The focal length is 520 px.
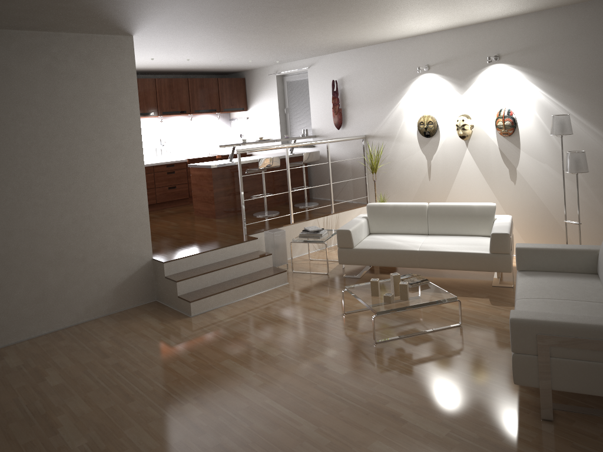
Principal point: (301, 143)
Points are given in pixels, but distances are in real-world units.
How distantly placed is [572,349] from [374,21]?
3717mm

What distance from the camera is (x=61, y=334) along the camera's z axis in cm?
474

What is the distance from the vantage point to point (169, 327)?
472 centimetres

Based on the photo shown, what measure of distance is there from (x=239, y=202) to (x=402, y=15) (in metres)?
3.83

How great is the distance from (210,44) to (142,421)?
4.26 meters

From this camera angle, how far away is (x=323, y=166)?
27.8 feet

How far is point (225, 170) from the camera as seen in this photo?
7595 mm

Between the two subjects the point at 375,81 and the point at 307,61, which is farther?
the point at 307,61

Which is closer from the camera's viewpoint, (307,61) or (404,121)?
(404,121)

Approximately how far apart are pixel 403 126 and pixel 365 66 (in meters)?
1.11

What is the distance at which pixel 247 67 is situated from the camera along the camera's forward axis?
933 cm

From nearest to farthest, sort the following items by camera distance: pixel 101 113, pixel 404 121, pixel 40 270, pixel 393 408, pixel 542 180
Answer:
pixel 393 408
pixel 40 270
pixel 101 113
pixel 542 180
pixel 404 121

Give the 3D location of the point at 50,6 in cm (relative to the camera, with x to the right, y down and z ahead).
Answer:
(-189, -103, 388)

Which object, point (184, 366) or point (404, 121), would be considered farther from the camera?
point (404, 121)

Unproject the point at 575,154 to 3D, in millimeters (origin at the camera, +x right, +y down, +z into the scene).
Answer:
(2603, 104, 4897)

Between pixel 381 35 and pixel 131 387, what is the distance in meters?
4.80

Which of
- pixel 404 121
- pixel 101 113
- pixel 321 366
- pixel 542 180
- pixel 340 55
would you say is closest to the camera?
pixel 321 366

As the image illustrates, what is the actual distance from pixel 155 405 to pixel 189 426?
40 centimetres

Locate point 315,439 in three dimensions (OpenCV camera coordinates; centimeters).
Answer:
(8, 168, 292)

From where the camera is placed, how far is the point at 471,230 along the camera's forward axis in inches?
222

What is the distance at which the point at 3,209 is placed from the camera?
4570mm

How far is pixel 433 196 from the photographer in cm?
693

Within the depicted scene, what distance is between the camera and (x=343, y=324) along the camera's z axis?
4.49 metres
